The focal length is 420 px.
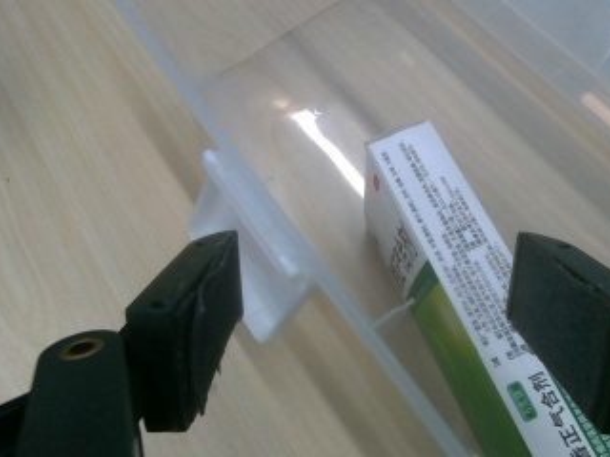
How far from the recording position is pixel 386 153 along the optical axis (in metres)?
0.154

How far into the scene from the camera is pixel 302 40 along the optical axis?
29.8 centimetres

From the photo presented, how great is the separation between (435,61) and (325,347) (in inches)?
8.01

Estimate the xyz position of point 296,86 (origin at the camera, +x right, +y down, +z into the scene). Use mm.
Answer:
(-5, -98, 286)

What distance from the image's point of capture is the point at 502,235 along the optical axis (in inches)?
9.20

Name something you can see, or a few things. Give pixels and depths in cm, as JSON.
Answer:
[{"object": "medicine box", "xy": [439, 258], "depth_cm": 13.9}]

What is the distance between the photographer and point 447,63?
27.7 cm

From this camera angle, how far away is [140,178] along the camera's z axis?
27.8cm

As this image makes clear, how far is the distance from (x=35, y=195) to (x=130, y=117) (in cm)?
8.0

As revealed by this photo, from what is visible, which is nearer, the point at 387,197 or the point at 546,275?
the point at 546,275

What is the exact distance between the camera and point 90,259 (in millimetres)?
264

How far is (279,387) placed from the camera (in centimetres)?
22.4

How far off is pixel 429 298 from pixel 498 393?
0.134ft

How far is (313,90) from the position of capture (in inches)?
11.15

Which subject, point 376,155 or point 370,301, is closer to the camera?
point 376,155

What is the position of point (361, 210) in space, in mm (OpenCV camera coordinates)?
(35, -11, 251)

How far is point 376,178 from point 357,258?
0.088 meters

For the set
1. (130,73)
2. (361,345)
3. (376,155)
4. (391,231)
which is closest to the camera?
(376,155)
